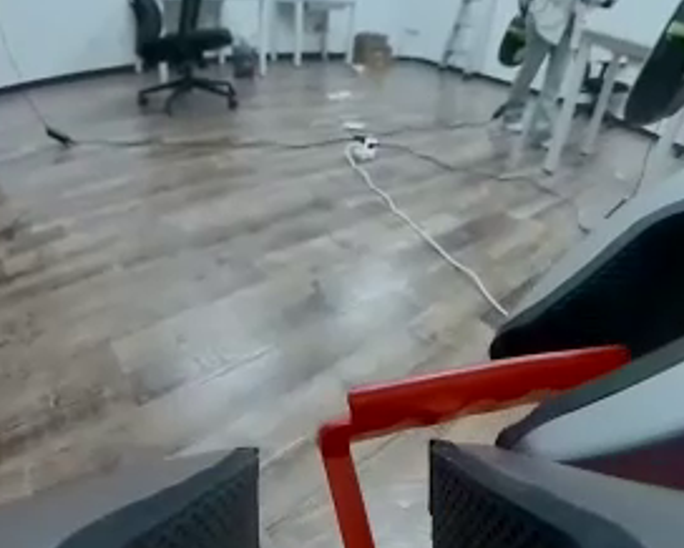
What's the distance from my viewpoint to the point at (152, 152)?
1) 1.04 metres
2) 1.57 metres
2) 1.57 metres
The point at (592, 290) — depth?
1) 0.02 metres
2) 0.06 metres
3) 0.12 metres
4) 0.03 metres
3) 0.12 metres
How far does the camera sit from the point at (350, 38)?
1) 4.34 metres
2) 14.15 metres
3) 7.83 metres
1) 4.34 metres
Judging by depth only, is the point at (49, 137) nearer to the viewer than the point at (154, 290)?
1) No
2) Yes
1) No
